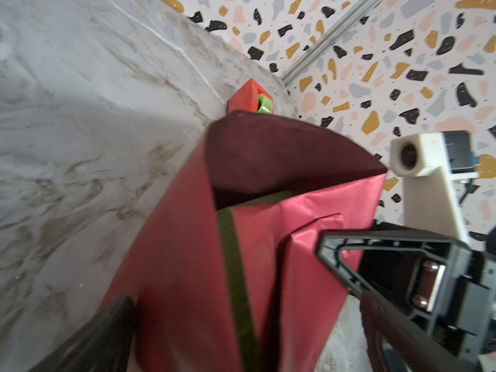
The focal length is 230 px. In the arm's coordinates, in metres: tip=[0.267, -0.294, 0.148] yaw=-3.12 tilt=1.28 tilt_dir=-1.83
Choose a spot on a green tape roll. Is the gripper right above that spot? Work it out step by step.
Green tape roll: pixel (265, 104)
Where the gripper would land: (119, 347)
Offset right in the picture ≈ 0.094 m
Offset up in the picture ≈ 0.302 m
Picture right, in the arm's axes = (cos(yaw), sin(yaw)) = (cos(-3.12), sin(-3.12)) = (-1.000, -0.022)
Picture up, in the arm's axes = (-sin(yaw), cos(yaw)) = (0.022, -1.000)
Move = offset right × picture right + offset up × picture up = 0.094 × (-1.000, -0.022) + 0.302 × (0.022, -1.000) = (-0.087, -0.304) m
New position = tip + move = (0.267, -0.294) + (-0.087, -0.304) = (0.180, -0.598) m
Length of the move = √((-0.087)² + (-0.304)²) = 0.316 m
Lined up (within 0.02 m)? 0.316 ≥ 0.02, so no
